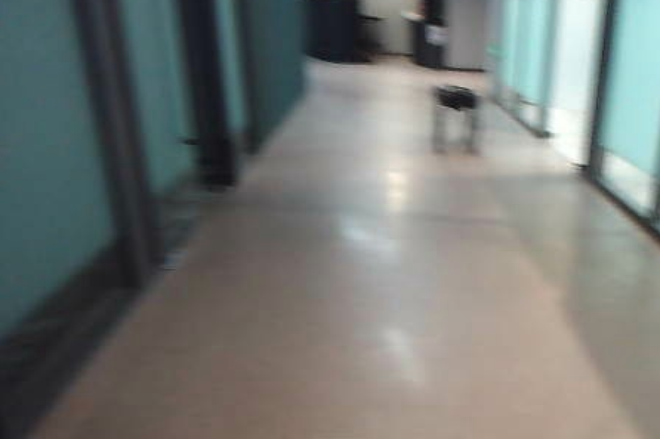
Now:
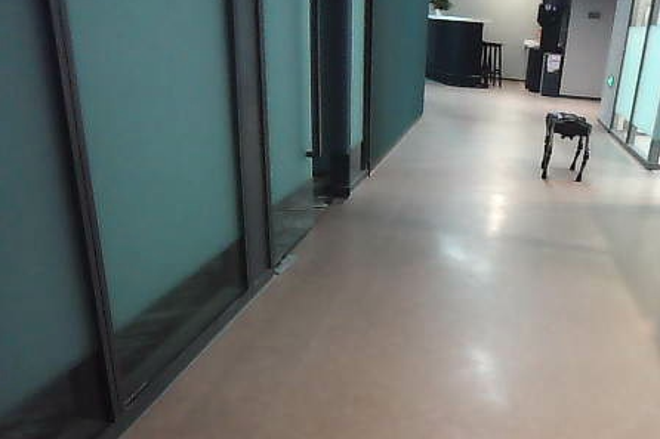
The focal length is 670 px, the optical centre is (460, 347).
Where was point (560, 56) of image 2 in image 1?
[442, 28]
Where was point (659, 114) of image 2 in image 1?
[544, 83]
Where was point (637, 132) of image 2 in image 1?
[524, 101]
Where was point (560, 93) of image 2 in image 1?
[445, 66]
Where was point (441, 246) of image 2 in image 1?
[340, 227]
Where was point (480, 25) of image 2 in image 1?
[358, 0]
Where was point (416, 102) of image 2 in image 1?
[298, 80]
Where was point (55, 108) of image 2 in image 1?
out of view
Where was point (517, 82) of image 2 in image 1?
[401, 56]
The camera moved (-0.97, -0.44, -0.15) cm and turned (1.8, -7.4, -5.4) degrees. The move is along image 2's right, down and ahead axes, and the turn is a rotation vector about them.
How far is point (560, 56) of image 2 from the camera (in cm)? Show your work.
In image 1: (442, 28)
Lens distortion: small
Without the rotation = (442, 28) rotated by (-1.8, 7.4, 5.4) degrees = (557, 55)
Disparity in x = 557 - 560 = -3 px, too small to triangulate
Estimated depth ≈ 794.2 cm
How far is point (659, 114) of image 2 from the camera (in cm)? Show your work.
In image 1: (544, 83)
Lens distortion: small
Without the rotation = (544, 83) rotated by (-1.8, 7.4, 5.4) degrees = (656, 113)
Disparity in x = 656 - 659 = -3 px, too small to triangulate
Estimated depth ≈ 550.6 cm
